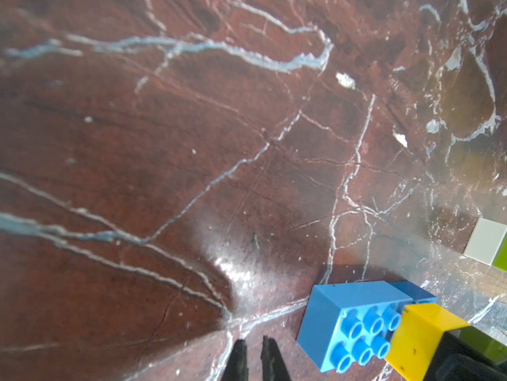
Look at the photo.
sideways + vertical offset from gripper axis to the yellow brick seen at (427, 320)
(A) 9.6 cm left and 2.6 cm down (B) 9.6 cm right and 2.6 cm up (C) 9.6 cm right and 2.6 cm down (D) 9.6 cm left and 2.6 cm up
(C) 9.6 cm right and 2.6 cm down

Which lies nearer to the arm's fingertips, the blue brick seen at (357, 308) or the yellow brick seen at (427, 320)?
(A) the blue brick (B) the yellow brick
(A) the blue brick

